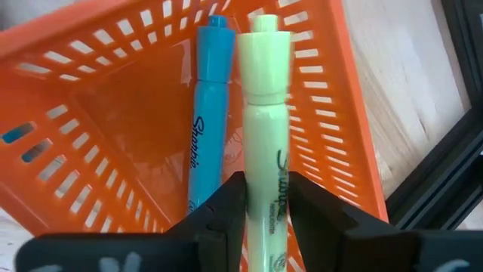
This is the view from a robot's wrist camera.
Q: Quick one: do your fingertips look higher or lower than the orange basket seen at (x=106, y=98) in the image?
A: The fingertips are lower in the image.
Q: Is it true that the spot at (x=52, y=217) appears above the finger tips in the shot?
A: No.
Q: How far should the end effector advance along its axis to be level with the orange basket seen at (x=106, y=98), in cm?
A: Estimated 1.8 cm.
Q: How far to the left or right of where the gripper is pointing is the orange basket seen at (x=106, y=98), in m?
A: From here, 0.074 m to the left.
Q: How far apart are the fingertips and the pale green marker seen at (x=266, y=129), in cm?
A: approx 3.2 cm
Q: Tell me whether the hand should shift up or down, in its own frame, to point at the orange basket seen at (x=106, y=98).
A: Go up.
